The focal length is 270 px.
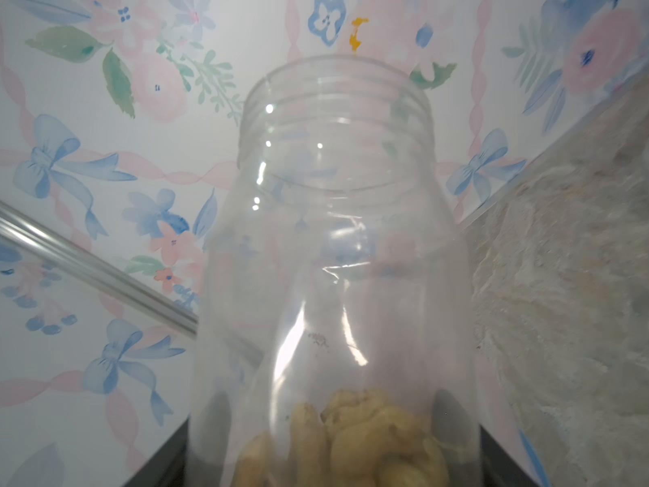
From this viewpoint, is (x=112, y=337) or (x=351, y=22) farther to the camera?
(x=112, y=337)

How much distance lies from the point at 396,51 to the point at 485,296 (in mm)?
427

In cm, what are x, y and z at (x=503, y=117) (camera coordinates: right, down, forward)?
(35.8, -23.4, 53.7)

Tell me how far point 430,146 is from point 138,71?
0.52 meters

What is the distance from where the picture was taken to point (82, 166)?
49.0 cm

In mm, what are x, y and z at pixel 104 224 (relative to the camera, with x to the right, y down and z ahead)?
(-427, -34, 540)

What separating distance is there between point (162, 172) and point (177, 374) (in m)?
0.37

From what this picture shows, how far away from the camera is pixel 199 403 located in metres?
0.27

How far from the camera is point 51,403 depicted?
387 millimetres

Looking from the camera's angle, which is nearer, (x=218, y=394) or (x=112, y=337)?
(x=218, y=394)

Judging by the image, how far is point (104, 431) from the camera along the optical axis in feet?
1.34

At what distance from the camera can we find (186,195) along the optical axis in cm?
53.6

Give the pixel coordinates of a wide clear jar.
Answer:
(339, 235)

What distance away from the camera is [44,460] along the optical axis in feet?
1.14

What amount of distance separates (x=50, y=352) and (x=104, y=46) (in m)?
0.44

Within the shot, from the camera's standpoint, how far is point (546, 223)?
1.530 feet

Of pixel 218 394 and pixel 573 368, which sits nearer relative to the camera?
pixel 218 394

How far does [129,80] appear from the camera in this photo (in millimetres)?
446
